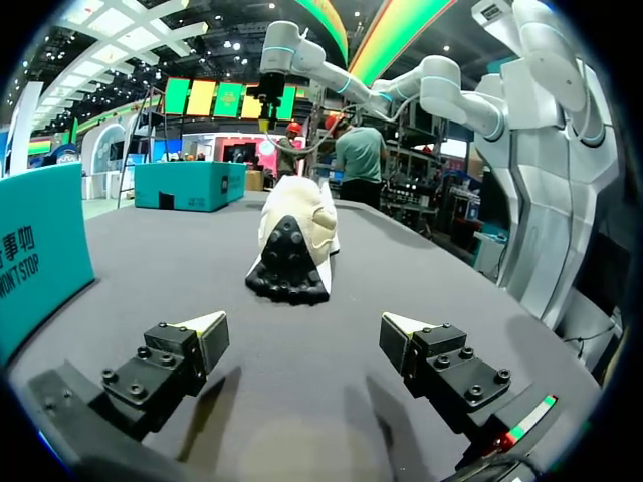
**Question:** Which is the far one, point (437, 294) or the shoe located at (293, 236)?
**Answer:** point (437, 294)

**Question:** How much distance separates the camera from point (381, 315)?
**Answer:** 7.9 inches

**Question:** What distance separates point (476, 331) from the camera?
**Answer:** 6.6 inches

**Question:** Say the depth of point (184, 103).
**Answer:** 159.4 inches

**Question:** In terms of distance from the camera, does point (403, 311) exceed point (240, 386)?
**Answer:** yes

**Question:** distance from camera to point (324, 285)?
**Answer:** 8.3 inches

